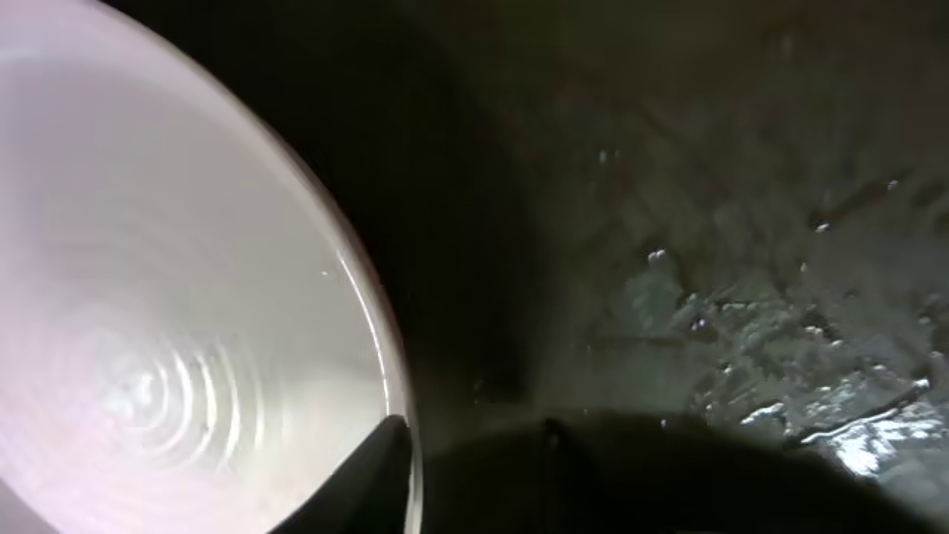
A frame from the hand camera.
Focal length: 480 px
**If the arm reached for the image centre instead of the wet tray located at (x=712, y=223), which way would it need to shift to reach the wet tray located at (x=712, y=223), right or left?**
right

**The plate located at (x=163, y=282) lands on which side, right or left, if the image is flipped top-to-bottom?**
left

